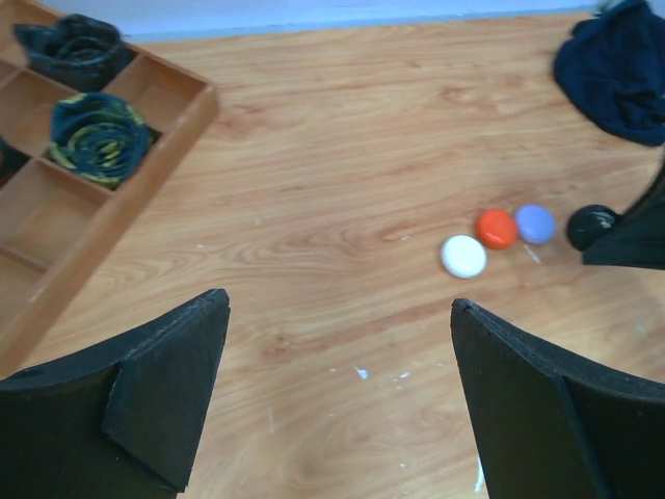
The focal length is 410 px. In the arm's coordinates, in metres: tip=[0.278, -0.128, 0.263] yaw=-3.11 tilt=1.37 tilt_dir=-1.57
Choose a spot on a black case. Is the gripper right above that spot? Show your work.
Black case: pixel (591, 228)
Where the gripper would land: (296, 403)
Offset right in the picture ≈ 0.262 m
Offset up in the picture ≈ 0.154 m
Picture right, in the arm's axes = (cos(yaw), sin(yaw)) = (cos(-3.11), sin(-3.11)) = (-1.000, -0.032)
Picture up, in the arm's axes = (-sin(yaw), cos(yaw)) = (0.032, -1.000)
Move = offset right · picture right + offset up · picture up = 0.262 · (-1.000, -0.032) + 0.154 · (0.032, -1.000) = (-0.257, -0.162) m
New position = tip + move = (0.278, -0.128) + (-0.257, -0.162) = (0.021, -0.290) m
Distance to move = √((-0.257)² + (-0.162)²) = 0.304 m
Lined up (within 0.02 m)? 0.304 ≥ 0.02, so no
